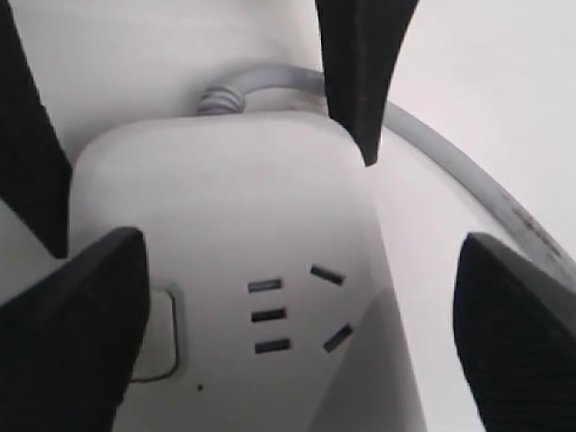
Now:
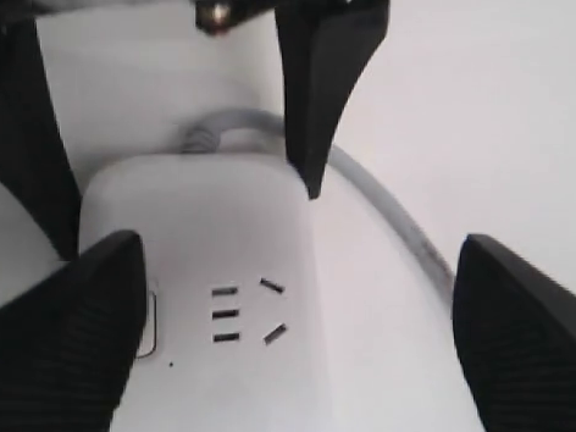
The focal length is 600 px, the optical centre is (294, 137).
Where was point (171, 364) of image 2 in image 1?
[200, 386]
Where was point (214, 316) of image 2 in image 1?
[253, 319]
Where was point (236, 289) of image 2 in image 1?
[280, 283]
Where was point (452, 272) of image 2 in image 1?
[554, 248]
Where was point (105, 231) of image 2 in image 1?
[102, 222]
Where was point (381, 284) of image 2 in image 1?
hidden
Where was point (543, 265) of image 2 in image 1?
out of view
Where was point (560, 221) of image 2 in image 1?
out of view
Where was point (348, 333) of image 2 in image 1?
[429, 333]
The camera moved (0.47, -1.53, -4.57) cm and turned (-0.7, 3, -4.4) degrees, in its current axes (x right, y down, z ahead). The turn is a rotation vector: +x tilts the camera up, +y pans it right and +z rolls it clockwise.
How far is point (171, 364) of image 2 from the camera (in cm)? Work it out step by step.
In image 1: (200, 386)
Lens distortion: small
With the camera's turn undone = (200, 386) rotated by (0.7, -3, 4.4) degrees = (149, 371)
Shift in x = 149 - 171 = -22 px
Pixels from centre = 149 - 294 = -145 px
Depth = (focal length * move right - pixels from centre * move ahead) / shift = (600 * 0.47 - (-145) * (-4.57)) / (-22) = (282 - 662.65) / (-22) = -380.65 / (-22) = 17.3 cm
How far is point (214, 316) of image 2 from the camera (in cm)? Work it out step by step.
In image 1: (253, 319)
Lens distortion: small
With the camera's turn undone = (253, 319) rotated by (0.7, -3, 4.4) degrees = (208, 307)
Shift in y = 307 - 316 = -9 px, too small to triangulate
Depth ~ 17.7 cm
